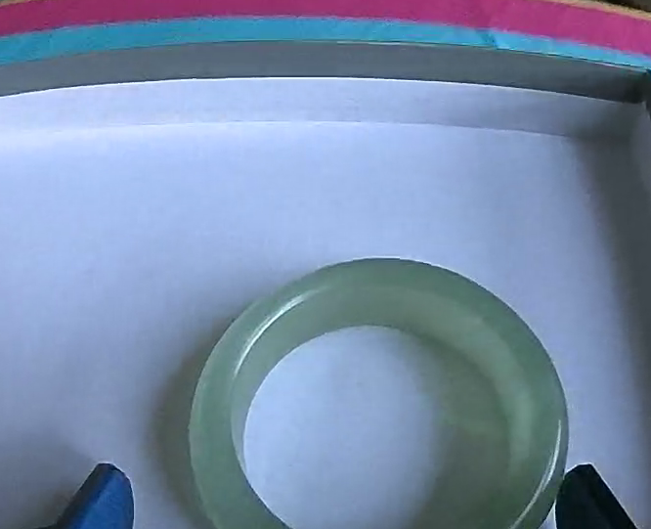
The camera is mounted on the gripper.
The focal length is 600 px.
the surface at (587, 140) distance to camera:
188 mm
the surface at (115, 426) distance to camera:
133 mm
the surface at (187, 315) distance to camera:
152 mm
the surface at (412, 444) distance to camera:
125 mm
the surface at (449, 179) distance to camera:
178 mm
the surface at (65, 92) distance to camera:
196 mm
